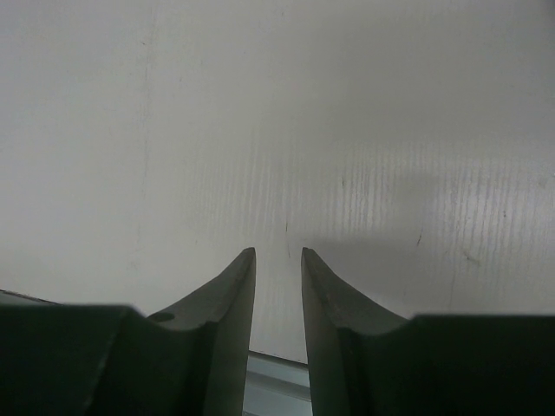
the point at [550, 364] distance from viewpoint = 29 millimeters
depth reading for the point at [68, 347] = 30 millimeters
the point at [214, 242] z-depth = 245 millimeters
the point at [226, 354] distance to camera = 72 millimeters
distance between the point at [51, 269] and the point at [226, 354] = 305 millimeters
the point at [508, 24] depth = 180 millimeters
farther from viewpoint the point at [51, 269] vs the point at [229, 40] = the point at [51, 269]
